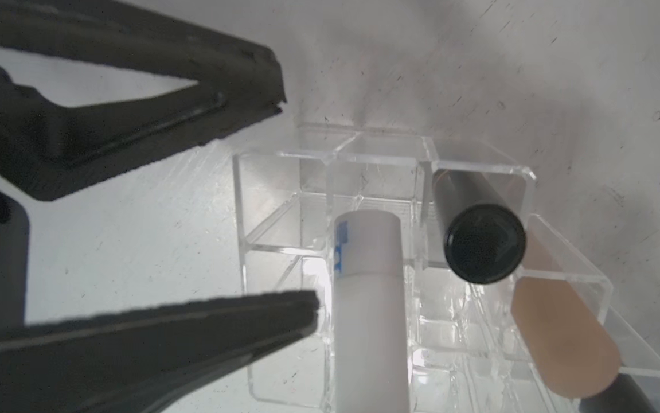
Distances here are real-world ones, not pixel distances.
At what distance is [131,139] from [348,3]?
0.101m

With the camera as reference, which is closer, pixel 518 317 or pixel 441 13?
pixel 518 317

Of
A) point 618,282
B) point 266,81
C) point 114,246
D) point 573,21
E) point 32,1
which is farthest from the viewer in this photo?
point 114,246

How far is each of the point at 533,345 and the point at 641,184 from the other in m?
0.097

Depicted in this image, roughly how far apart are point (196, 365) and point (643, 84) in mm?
181

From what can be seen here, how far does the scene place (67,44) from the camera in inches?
2.86

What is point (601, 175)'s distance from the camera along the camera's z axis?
0.515ft

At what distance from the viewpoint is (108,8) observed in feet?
0.243

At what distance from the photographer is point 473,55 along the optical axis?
0.155m

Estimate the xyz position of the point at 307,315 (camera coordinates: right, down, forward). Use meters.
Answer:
(-0.004, 0.020, 0.075)

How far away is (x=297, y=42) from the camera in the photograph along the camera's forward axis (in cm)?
16.6

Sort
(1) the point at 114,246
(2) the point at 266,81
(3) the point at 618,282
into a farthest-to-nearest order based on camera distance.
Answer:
(1) the point at 114,246 → (3) the point at 618,282 → (2) the point at 266,81

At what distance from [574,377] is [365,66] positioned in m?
0.127

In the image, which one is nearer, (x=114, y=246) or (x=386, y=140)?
(x=386, y=140)

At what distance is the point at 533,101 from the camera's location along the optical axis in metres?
0.155

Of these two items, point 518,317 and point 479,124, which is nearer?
point 518,317

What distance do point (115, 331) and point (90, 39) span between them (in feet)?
0.159

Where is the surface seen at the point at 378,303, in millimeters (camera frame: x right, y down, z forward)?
(14, 25, 103)

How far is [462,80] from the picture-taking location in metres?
0.158

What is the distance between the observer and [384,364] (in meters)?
0.097

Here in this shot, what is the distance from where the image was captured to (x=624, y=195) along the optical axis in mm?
157

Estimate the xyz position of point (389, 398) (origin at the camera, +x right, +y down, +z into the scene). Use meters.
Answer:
(0.016, 0.046, 0.094)
